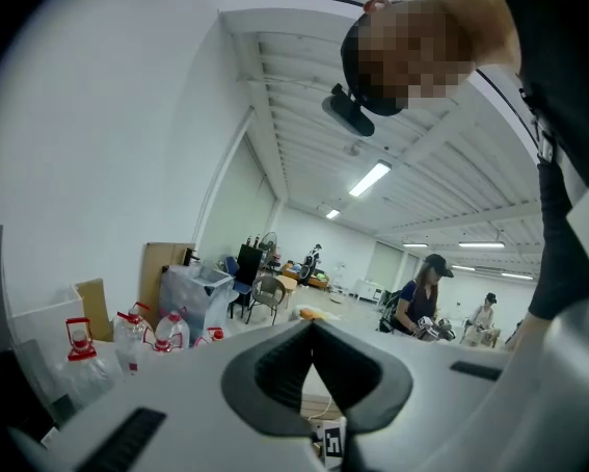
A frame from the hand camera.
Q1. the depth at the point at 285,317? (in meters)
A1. 2.564 m

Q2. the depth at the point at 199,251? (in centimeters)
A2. 190.7 cm

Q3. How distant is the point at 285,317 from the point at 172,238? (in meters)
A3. 2.148 m

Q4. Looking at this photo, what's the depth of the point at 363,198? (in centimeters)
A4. 340.1 cm

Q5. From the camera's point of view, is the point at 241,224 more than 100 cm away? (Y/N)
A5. Y

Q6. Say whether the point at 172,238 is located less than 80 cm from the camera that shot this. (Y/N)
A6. N

